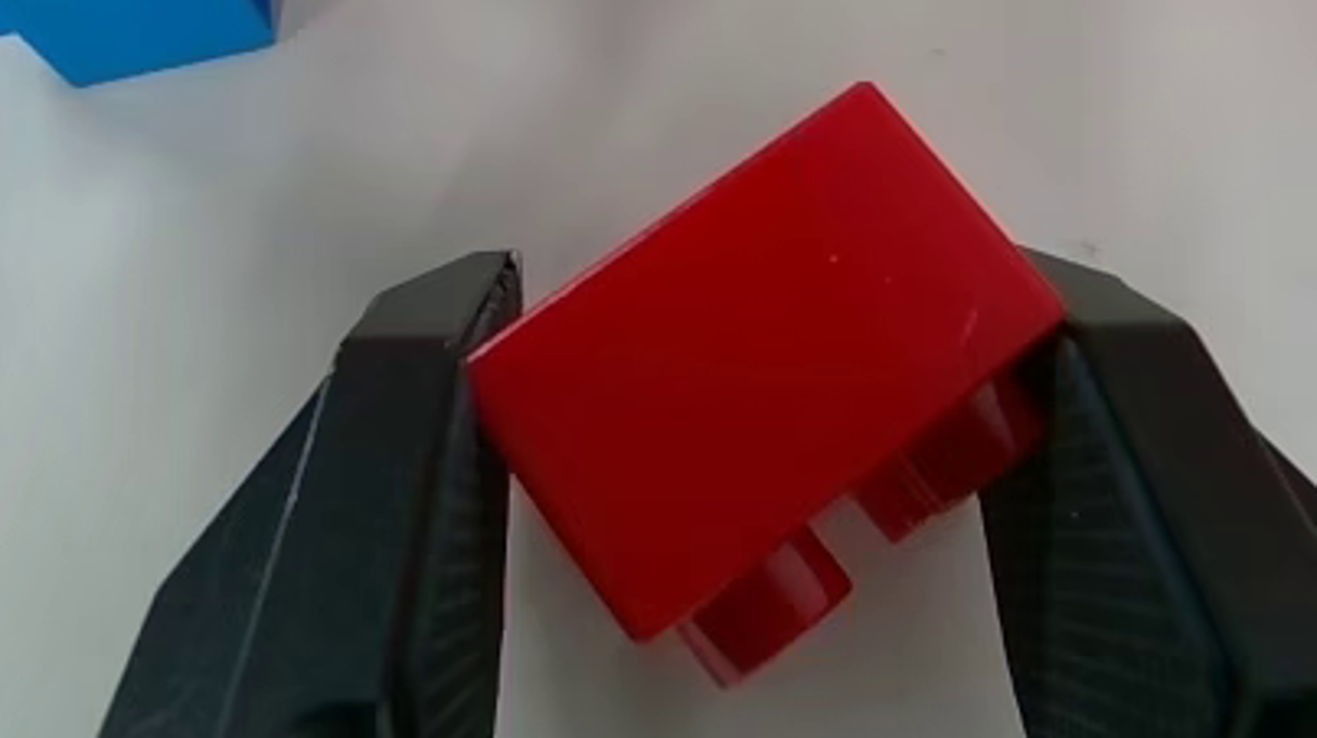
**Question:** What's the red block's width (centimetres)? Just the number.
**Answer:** 3.2

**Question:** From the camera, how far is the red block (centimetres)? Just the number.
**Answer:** 7.6

